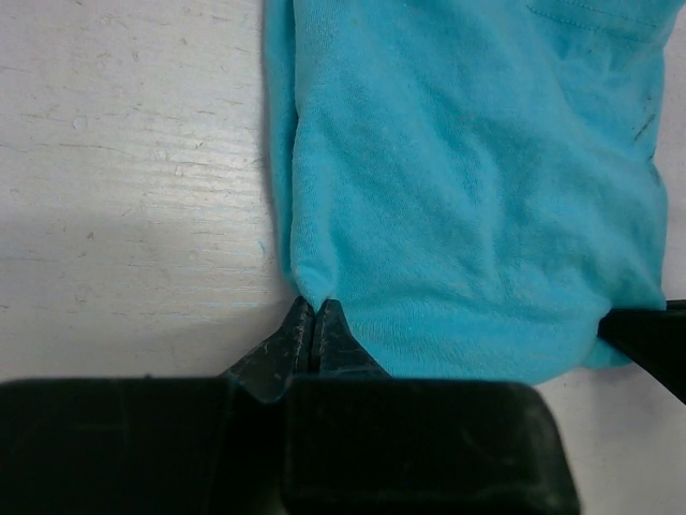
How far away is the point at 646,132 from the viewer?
19.3 centimetres

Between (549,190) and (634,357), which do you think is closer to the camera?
(549,190)

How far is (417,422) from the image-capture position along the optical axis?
3.3 centimetres

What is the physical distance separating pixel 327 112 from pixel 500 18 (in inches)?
2.98

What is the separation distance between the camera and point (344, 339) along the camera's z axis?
104 mm

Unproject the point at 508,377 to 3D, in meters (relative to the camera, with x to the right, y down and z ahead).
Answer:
(0.071, 0.047, 0.171)

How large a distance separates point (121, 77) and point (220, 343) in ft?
0.285

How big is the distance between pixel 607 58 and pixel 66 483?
0.232 metres

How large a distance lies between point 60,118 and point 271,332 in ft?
0.296

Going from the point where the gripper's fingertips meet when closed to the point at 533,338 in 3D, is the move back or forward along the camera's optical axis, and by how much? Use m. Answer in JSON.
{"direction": "forward", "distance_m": 0.026}

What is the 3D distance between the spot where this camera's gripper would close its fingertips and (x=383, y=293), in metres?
0.024

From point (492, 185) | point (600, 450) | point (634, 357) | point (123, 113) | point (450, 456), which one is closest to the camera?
point (450, 456)

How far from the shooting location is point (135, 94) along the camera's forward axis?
0.409 ft

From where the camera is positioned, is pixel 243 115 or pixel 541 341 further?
pixel 541 341

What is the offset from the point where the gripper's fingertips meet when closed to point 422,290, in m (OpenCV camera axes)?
(0.038, -0.006, 0.008)

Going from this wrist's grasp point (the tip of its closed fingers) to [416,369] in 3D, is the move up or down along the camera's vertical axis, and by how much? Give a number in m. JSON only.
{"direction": "down", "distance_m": 0.024}

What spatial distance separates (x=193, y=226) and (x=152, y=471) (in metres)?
0.111

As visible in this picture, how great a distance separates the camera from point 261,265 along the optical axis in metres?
0.144

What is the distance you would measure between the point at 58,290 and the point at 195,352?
0.044m

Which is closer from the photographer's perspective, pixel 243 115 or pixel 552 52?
pixel 243 115

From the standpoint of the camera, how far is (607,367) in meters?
0.209

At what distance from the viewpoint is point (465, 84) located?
0.151m

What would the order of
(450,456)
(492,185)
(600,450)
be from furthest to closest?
1. (600,450)
2. (492,185)
3. (450,456)

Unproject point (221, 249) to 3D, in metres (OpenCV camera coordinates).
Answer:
(-0.037, -0.004, 0.138)

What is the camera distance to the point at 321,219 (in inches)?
5.50

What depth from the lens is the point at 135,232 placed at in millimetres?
127

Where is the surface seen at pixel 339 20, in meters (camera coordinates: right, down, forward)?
(0.001, -0.077, 0.134)
